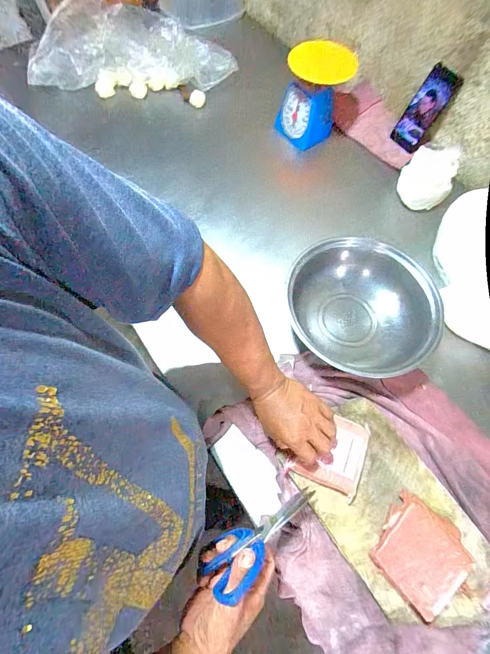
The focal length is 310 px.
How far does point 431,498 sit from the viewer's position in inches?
18.82

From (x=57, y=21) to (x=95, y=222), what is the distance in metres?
1.105

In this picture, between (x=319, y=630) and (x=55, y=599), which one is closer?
(x=55, y=599)

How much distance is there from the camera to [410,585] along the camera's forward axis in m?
0.402

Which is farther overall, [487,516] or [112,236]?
[487,516]

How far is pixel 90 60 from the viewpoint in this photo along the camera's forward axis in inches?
33.78

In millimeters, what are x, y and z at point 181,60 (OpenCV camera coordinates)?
(-174, -732, 841)

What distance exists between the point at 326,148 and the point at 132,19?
61.9 centimetres

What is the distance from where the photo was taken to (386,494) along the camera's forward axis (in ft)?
1.567

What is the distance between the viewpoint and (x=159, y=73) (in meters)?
0.889

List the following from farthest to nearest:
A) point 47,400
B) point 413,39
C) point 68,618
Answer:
point 413,39, point 68,618, point 47,400

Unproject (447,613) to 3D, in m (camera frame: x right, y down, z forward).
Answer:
(0.283, 0.399, 0.426)

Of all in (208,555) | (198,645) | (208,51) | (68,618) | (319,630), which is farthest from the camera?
(208,51)

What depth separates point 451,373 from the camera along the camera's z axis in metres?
0.578

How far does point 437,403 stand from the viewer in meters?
0.558

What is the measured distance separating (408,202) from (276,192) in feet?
1.212

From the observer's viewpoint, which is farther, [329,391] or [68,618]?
[329,391]

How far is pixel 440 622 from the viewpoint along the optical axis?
418mm

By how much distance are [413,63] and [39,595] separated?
1.094 metres

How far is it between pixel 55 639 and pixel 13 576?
58 millimetres

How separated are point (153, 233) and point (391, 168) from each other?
776 mm

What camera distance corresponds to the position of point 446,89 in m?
0.689

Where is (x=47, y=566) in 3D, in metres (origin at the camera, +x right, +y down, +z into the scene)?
(-0.111, 0.135, 0.172)
